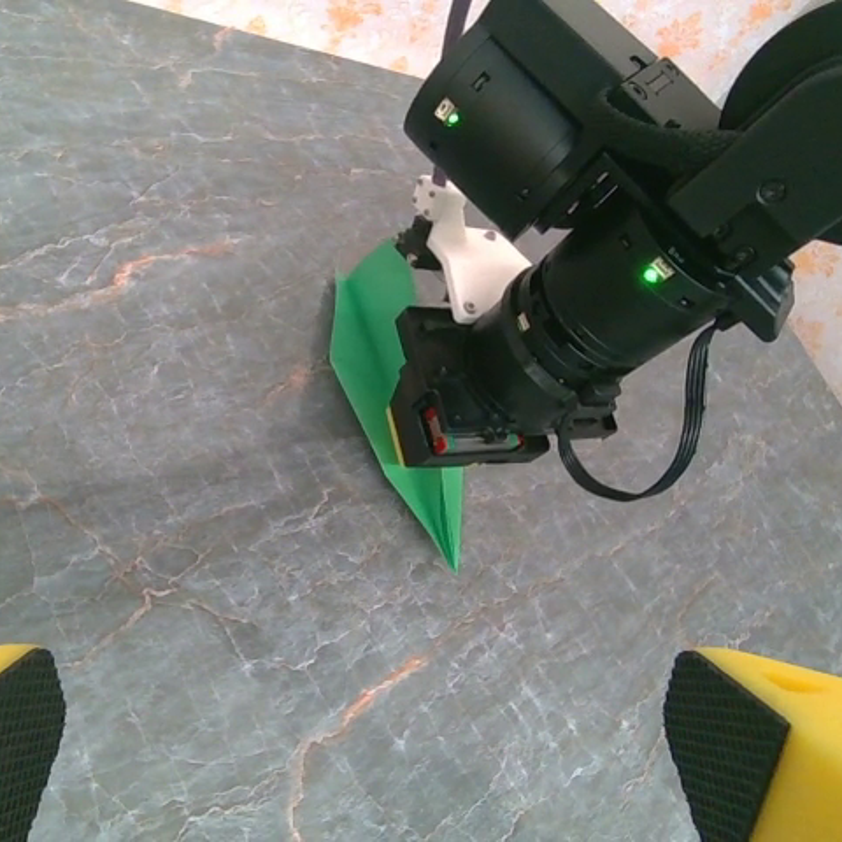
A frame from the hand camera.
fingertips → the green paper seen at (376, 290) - 13 inches
